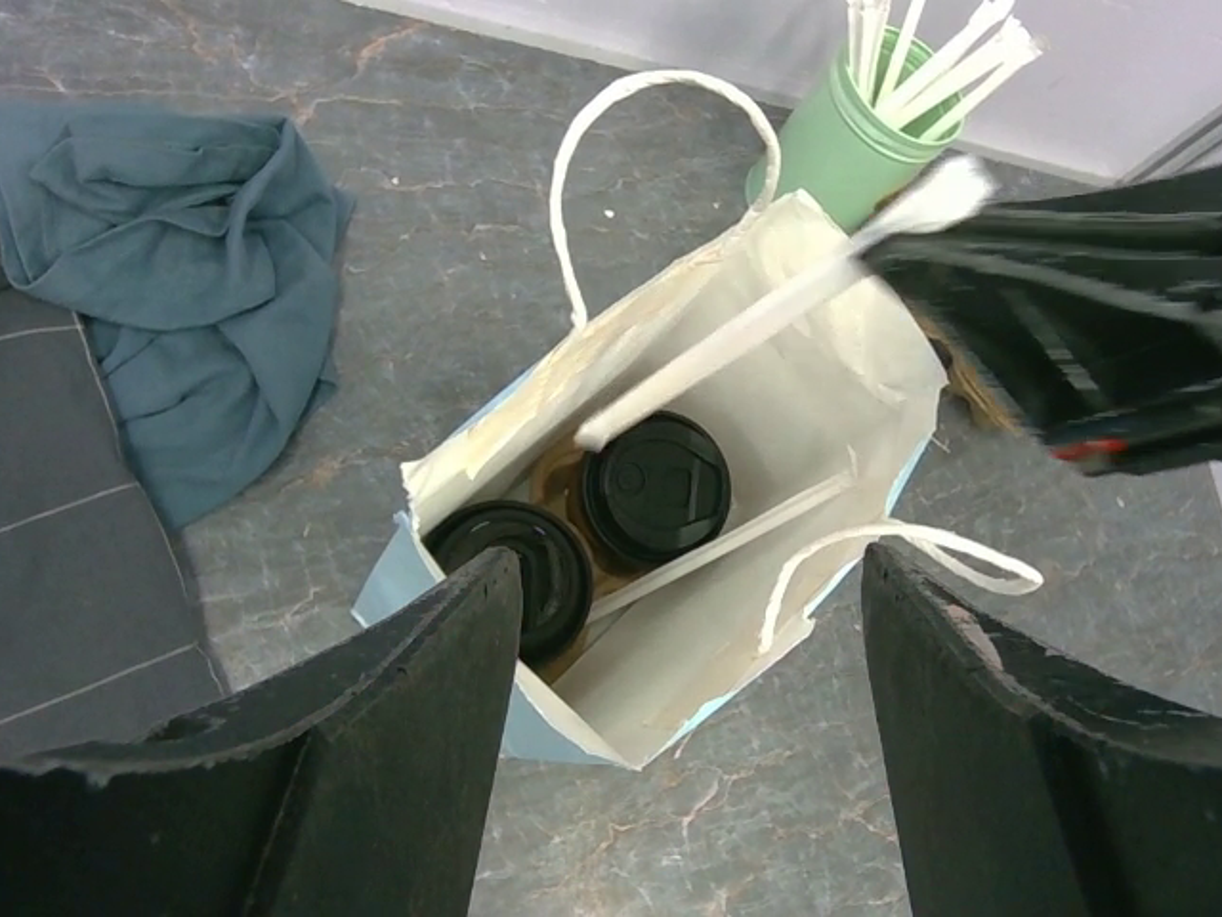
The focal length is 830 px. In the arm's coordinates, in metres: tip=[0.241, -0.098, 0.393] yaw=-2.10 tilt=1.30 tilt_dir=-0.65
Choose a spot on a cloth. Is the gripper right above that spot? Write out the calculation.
Cloth: pixel (170, 214)
Going straight down, the gripper lands at: (432, 728)
Offset right in the image ≈ -0.172 m
Offset up in the image ≈ 0.249 m
Image right, in the arm's axes = (cos(yaw), sin(yaw)) = (cos(-2.10), sin(-2.10)) = (-0.505, -0.863)
Image up, in the arm's axes = (-sin(yaw), cos(yaw)) = (0.863, -0.505)
Move = offset right * image right + offset up * image up = -0.172 * (-0.505, -0.863) + 0.249 * (0.863, -0.505) = (0.302, 0.023) m
New position = tip + move = (0.241, -0.098) + (0.302, 0.023) = (0.543, -0.075) m
Length of the move = sqrt(0.302^2 + 0.023^2) = 0.303 m
Lined up (within 0.02 m)? 0.303 >= 0.02, so no
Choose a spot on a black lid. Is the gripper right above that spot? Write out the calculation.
Black lid: pixel (653, 488)
Going straight down, the gripper lands at: (432, 728)
Offset right in the image ≈ 0.090 m
Offset up in the image ≈ 0.119 m
Image right, in the arm's axes = (cos(yaw), sin(yaw)) = (cos(-2.10), sin(-2.10)) = (-0.505, -0.863)
Image up, in the arm's axes = (-sin(yaw), cos(yaw)) = (0.863, -0.505)
Move = offset right * image right + offset up * image up = 0.090 * (-0.505, -0.863) + 0.119 * (0.863, -0.505) = (0.057, -0.138) m
New position = tip + move = (0.241, -0.098) + (0.057, -0.138) = (0.298, -0.236) m
Length of the move = sqrt(0.057^2 + (-0.138)^2) = 0.149 m
Lined up (within 0.02 m)? 0.149 >= 0.02, so no
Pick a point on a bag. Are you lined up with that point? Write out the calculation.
Bag: pixel (818, 411)
Going straight down, the gripper lands at: (432, 728)
Offset right in the image ≈ 0.154 m
Offset up in the image ≈ 0.146 m
Image right, in the arm's axes = (cos(yaw), sin(yaw)) = (cos(-2.10), sin(-2.10)) = (-0.505, -0.863)
Image up, in the arm's axes = (-sin(yaw), cos(yaw)) = (0.863, -0.505)
Move = offset right * image right + offset up * image up = 0.154 * (-0.505, -0.863) + 0.146 * (0.863, -0.505) = (0.048, -0.207) m
New position = tip + move = (0.241, -0.098) + (0.048, -0.207) = (0.289, -0.305) m
Length of the move = sqrt(0.048^2 + (-0.207)^2) = 0.212 m
Lined up (within 0.02 m)? 0.212 >= 0.02, so no
